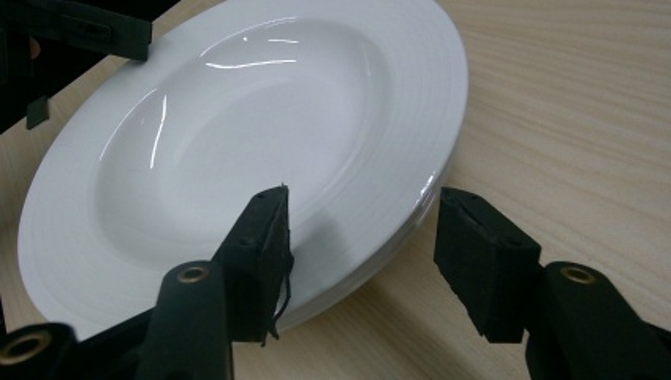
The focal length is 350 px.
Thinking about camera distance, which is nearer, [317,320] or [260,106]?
[317,320]

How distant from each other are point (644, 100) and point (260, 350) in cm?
20.7

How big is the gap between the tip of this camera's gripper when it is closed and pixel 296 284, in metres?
0.033

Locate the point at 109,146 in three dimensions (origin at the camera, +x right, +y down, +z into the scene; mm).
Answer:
(-126, -24, 191)

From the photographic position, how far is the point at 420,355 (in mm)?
129

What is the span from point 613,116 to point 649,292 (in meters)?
0.081

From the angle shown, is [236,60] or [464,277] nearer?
[464,277]

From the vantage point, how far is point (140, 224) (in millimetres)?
173

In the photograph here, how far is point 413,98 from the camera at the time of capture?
145mm

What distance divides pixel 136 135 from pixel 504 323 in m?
0.210

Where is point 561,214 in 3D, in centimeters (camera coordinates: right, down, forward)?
(9.3, 1.0, 14.1)

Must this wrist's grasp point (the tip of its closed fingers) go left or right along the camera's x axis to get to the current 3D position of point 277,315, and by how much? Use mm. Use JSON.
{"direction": "left", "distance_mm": 25}

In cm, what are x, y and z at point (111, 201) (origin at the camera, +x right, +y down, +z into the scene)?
(-11.5, 0.6, 17.5)

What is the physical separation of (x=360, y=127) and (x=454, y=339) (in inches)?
4.09

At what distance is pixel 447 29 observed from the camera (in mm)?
155

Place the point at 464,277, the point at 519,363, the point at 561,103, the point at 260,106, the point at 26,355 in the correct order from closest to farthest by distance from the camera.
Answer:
1. the point at 26,355
2. the point at 464,277
3. the point at 519,363
4. the point at 561,103
5. the point at 260,106

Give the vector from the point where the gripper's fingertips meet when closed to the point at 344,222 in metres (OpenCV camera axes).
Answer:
(-0.005, 0.005, 0.013)

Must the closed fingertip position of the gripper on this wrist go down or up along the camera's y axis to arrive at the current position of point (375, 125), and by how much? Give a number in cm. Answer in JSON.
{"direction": "up", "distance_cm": 3.6}

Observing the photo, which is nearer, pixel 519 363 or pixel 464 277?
pixel 464 277

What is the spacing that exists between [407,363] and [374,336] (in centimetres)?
1.6

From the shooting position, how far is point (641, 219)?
13.2 centimetres

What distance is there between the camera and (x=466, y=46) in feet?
0.686

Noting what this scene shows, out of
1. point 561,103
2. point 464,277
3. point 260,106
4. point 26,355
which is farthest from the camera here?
point 260,106

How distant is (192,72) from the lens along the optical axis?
216mm

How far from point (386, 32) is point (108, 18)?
15.6 cm

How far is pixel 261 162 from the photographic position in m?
0.189

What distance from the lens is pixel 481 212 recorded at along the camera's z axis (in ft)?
0.269
